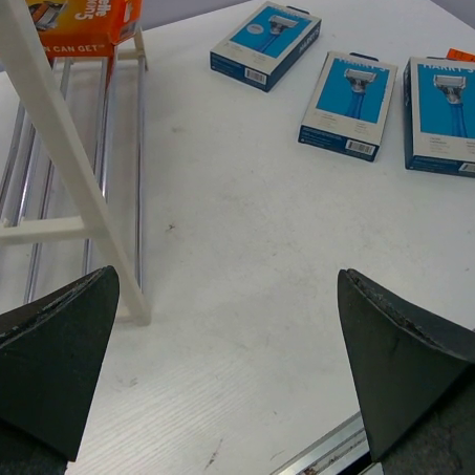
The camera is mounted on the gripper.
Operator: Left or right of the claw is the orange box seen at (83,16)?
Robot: left
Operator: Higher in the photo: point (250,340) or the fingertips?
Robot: the fingertips
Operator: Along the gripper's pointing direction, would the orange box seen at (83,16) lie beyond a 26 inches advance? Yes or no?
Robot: no
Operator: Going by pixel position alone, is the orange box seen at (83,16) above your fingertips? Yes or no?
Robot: yes
